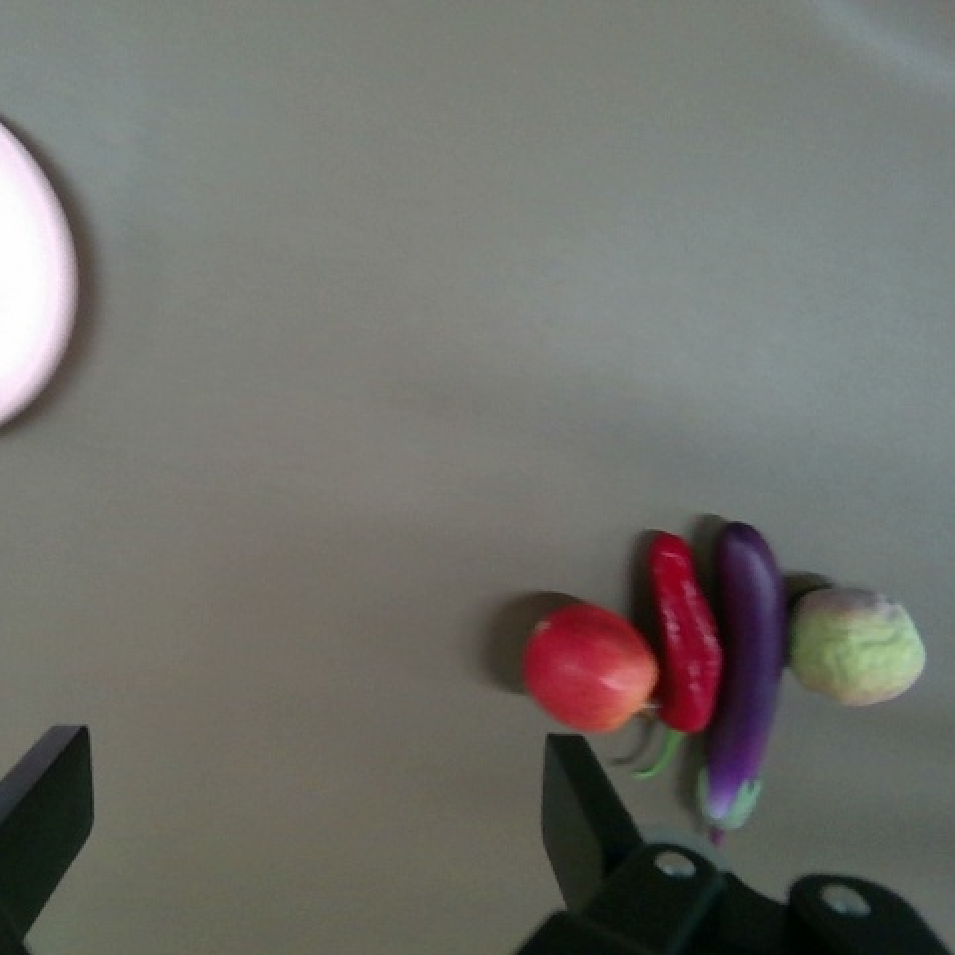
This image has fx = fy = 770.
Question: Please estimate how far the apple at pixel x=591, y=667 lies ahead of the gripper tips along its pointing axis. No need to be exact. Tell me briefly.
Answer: 0.29 metres.

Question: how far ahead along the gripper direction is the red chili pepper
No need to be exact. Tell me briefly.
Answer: About 0.31 metres.

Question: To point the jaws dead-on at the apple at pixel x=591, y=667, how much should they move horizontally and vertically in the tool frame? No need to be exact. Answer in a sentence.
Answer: Shift 0.14 metres to the right and 0.07 metres down.

